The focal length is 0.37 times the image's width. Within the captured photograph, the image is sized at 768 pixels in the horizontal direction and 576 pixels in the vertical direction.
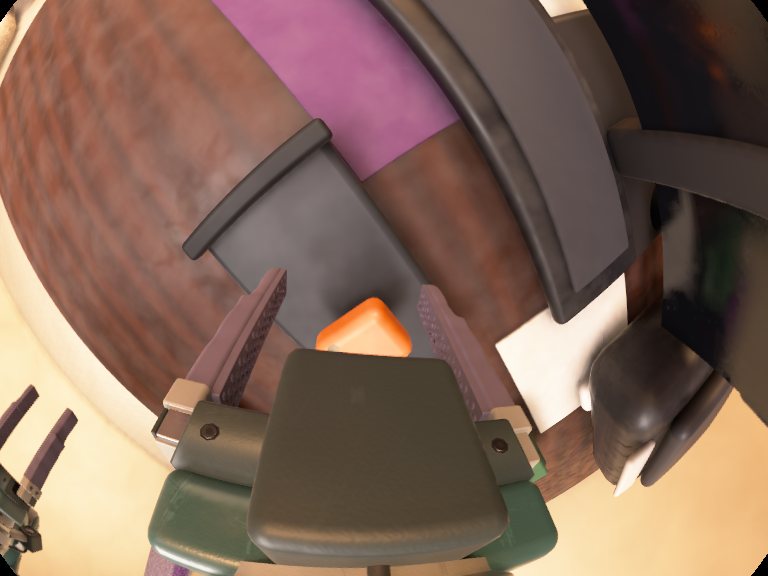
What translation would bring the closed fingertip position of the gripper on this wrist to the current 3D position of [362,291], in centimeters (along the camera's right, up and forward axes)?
(0.2, -0.2, 3.8)

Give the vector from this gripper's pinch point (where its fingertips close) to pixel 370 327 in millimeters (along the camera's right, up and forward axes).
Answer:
(10, -23, 0)

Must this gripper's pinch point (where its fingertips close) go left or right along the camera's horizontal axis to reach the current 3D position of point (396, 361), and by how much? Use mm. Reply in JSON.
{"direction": "right", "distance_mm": 20}

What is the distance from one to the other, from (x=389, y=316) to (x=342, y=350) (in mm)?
37

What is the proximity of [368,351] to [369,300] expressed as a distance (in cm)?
3.3

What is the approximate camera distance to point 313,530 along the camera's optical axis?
21 millimetres

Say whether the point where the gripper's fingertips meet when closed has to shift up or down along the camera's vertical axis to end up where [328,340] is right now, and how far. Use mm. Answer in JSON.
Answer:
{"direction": "down", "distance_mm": 32}

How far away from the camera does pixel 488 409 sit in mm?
82

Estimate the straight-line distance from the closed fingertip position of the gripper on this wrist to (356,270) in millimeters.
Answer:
34

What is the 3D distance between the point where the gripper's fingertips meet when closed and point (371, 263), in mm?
36

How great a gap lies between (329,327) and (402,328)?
49 millimetres

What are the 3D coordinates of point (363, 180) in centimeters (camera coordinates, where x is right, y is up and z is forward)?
(-1.6, 8.1, 20.2)

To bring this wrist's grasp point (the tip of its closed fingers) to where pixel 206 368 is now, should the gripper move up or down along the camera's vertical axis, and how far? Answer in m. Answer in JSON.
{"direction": "down", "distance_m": 0.025}

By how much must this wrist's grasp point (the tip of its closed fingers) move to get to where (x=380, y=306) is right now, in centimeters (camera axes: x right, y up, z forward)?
(1.6, -1.1, 0.5)

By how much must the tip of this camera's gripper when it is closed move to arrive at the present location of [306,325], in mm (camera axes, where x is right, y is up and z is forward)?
(-42, -29, 45)

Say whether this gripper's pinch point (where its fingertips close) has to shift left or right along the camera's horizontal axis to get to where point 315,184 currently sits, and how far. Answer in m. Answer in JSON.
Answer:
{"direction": "left", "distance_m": 0.026}

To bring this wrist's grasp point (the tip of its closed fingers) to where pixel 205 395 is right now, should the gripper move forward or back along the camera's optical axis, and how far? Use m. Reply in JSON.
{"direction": "back", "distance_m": 0.103}

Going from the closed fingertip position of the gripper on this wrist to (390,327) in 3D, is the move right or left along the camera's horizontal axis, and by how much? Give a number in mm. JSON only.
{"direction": "right", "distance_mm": 22}

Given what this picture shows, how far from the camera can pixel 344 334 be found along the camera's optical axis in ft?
0.559

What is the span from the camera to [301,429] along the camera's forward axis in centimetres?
3.3
